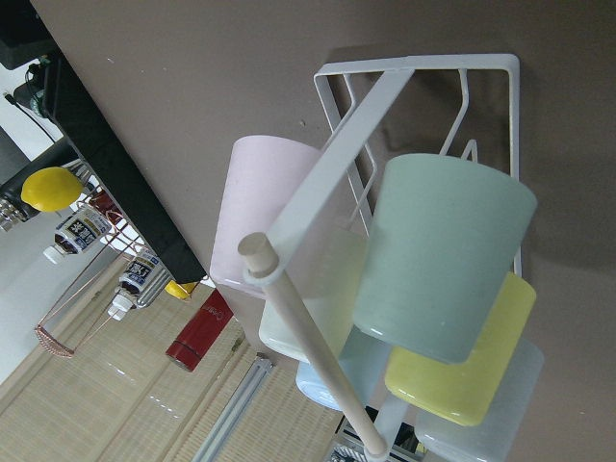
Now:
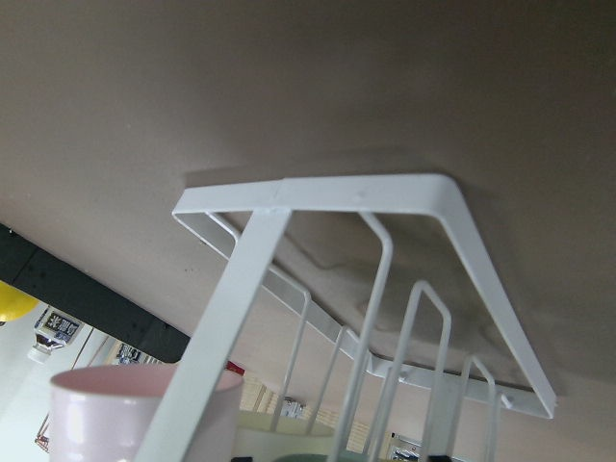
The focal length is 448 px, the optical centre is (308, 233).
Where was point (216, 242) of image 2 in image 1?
[328, 110]
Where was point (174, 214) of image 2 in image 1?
[316, 76]
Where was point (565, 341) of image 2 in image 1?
[544, 217]
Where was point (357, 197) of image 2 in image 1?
[460, 62]
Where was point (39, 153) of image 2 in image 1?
[214, 25]
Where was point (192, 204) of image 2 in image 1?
[333, 70]
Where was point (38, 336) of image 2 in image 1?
[57, 236]
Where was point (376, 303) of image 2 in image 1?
[454, 129]
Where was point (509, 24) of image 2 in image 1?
out of view
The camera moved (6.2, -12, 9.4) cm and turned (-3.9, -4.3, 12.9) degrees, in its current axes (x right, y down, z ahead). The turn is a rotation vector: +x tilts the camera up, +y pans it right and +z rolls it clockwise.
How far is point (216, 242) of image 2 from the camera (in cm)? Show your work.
Same point in image 1: (328, 110)
Lens distortion: small
Without the rotation = (328, 110) rotated by (3.9, 4.3, -12.9) degrees = (330, 71)
Parallax in y = 71 − 242 = -171 px
Pixels from centre = 71 − 233 = -162 px
Depth = (focal length × move down − pixels from centre × move ahead) / parallax = (448 × (-12) − (-162) × 9.4) / (-171) = (-5376 − (-1522.8)) / (-171) = -3853.2 / (-171) = 22.5 cm
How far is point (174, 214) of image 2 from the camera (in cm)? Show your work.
Same point in image 1: (316, 76)
Lens distortion: small
Without the rotation = (316, 76) rotated by (3.9, 4.3, -12.9) degrees = (310, 39)
Parallax in y = 39 − 214 = -175 px
Pixels from centre = 39 − 233 = -194 px
Depth = (focal length × move down − pixels from centre × move ahead) / parallax = (448 × (-12) − (-194) × 9.4) / (-175) = (-5376 − (-1823.6)) / (-175) = -3552.4 / (-175) = 20.3 cm
